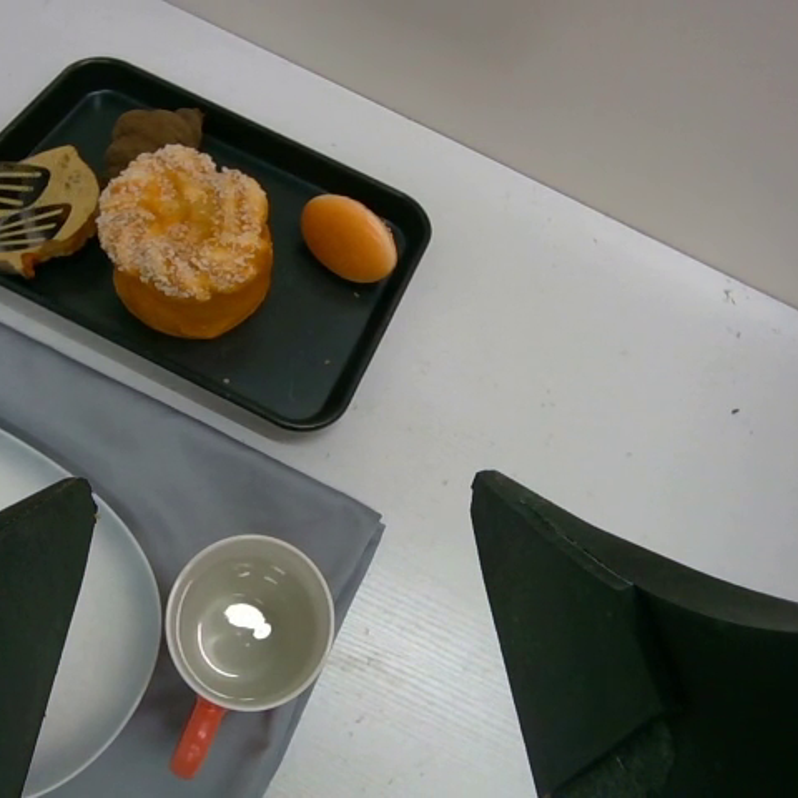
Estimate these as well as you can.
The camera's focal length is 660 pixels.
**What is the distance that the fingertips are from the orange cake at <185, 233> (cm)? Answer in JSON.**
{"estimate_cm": 33.3}

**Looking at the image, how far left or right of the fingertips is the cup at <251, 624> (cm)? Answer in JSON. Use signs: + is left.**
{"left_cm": 2.3}

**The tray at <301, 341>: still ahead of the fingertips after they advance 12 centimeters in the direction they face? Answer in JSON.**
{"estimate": true}

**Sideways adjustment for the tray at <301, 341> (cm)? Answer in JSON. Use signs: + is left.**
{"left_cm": -0.5}

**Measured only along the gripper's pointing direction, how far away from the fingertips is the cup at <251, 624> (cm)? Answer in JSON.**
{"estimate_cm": 5.5}

